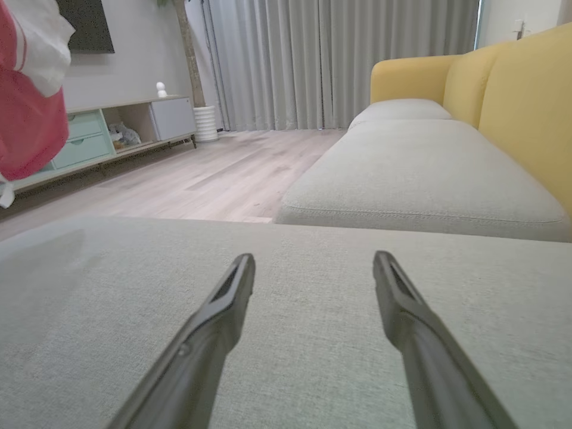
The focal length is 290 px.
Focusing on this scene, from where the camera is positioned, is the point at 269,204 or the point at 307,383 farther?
the point at 269,204

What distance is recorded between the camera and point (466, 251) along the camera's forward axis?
1.001 ft

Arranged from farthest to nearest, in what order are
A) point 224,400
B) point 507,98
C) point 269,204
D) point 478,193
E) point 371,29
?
point 371,29, point 269,204, point 507,98, point 478,193, point 224,400

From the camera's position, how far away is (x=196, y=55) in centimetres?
358.6

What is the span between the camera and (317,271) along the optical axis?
290 mm

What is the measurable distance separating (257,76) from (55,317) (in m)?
3.831

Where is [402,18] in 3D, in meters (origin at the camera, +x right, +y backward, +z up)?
(1.165, -2.965, 1.962)

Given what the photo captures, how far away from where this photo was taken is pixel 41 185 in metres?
2.305

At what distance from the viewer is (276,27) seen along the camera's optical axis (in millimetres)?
3417

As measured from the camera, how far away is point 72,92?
7.671 ft

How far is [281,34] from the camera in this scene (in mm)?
3422

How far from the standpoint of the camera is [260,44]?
3.543m

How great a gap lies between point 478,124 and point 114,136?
250.0 cm

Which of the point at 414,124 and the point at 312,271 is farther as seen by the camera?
the point at 414,124

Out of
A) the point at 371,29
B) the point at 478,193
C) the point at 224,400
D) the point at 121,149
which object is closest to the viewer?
the point at 224,400

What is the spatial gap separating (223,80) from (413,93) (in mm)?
2400

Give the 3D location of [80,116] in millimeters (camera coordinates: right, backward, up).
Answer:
(-1333, -2037, 633)

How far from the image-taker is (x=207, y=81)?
3.794m

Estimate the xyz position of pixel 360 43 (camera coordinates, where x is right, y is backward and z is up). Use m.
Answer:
(0.789, -3.180, 1.810)

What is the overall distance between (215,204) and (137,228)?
1.159m

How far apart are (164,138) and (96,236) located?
8.238 feet

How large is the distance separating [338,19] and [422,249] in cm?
355.6

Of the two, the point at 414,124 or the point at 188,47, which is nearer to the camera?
the point at 414,124
